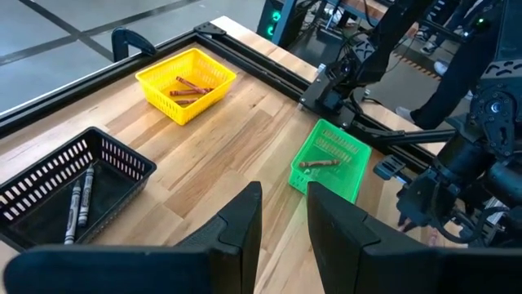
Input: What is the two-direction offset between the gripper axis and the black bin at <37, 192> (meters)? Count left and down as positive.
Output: +0.29, +0.10
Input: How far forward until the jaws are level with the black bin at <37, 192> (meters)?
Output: 0.19
